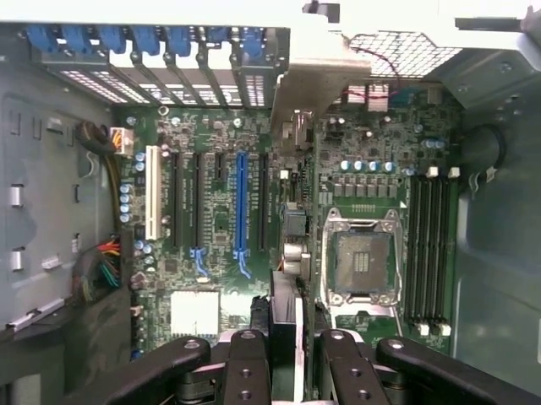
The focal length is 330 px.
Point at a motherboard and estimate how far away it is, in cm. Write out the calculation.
Pixel: (221, 206)
Edge pixels: (122, 221), (455, 221)
Size in the image = 455 - 122 = 333 px
Real size ≈ 31.5 cm
Depth = focal length * real size / size in the image = 330 * 31.5 / 333 = 31.2 cm
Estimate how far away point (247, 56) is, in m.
0.202
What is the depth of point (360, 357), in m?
0.093
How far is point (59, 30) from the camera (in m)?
0.196
